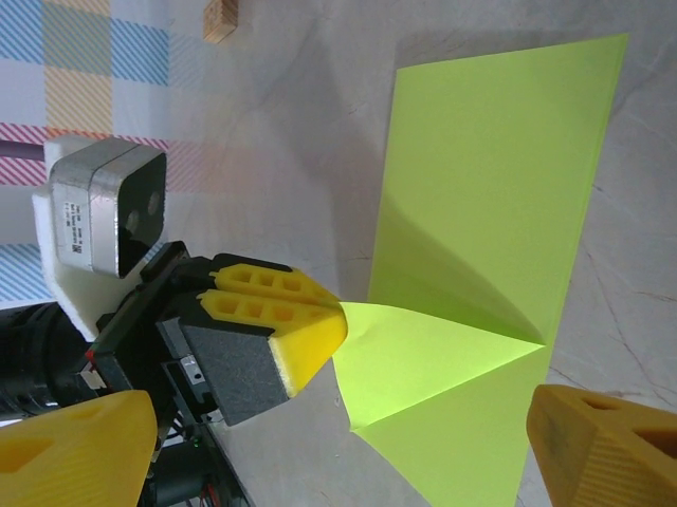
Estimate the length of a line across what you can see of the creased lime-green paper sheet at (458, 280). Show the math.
Actual size ≈ 18.8 cm
Edge pixels: (410, 481), (513, 51)
Size in pixels = √((513 - 410)² + (481 - 51)²) = 442 px
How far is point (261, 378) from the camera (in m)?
0.170
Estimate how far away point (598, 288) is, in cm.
12.4
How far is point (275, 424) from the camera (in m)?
0.328
